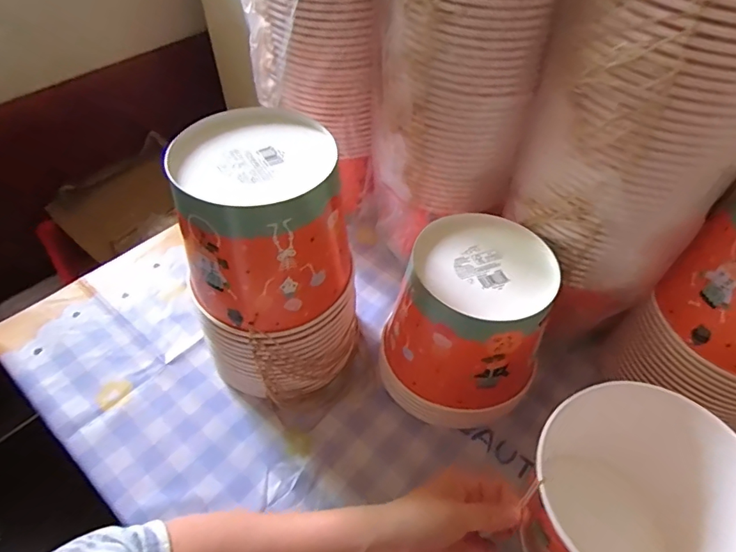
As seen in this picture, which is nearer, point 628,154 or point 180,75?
point 628,154

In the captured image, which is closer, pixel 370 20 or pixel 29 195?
pixel 370 20

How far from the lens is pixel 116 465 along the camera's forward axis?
460 mm

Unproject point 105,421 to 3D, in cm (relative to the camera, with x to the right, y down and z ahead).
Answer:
(-27.1, 15.1, 48.8)

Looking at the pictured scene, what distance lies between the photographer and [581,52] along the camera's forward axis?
345mm

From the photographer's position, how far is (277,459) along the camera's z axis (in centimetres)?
47.3

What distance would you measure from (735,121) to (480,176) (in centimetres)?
21.2

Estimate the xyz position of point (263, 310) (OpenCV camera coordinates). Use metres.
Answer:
(-0.089, 0.030, 0.402)

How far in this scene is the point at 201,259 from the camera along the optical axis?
0.384 metres

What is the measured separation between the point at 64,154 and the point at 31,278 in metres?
0.313

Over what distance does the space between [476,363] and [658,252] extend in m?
0.181

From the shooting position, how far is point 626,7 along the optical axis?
30.3 cm

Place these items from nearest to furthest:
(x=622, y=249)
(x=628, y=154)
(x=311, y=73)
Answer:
(x=628, y=154), (x=622, y=249), (x=311, y=73)

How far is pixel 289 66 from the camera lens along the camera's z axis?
504 mm

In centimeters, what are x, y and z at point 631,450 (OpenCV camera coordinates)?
(23.7, 15.7, 42.3)

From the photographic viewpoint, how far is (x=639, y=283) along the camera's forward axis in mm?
432

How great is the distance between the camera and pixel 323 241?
1.268 ft

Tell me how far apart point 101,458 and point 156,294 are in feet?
0.692

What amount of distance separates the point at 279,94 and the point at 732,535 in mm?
588

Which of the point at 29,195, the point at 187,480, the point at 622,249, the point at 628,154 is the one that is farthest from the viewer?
the point at 29,195

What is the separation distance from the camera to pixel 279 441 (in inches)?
19.11

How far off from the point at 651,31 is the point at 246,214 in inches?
11.51

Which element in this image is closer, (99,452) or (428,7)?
(428,7)
